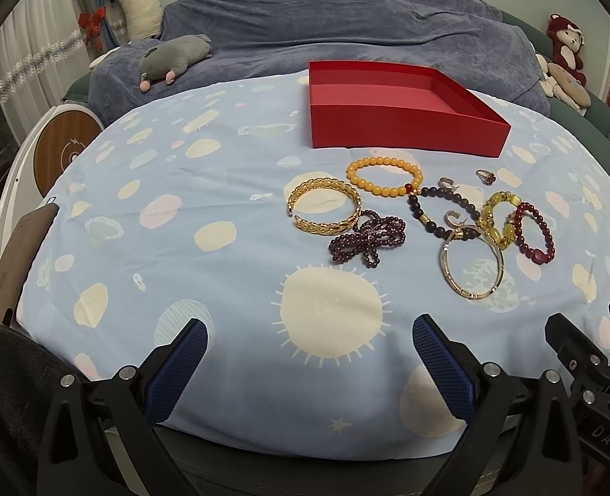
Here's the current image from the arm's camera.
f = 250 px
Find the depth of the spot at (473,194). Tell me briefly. Close to 200 millimetres.
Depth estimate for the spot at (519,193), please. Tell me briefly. Around 199 millimetres.
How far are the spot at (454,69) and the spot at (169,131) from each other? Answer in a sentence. It comes to 1061 millimetres.
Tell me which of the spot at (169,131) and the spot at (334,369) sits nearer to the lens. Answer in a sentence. The closer one is the spot at (334,369).
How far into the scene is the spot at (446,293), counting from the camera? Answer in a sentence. The camera is 146 millimetres from the spot at (446,293).
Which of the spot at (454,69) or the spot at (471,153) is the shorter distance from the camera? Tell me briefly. The spot at (471,153), it seems.
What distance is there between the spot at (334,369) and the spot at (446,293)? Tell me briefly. About 88 millimetres.
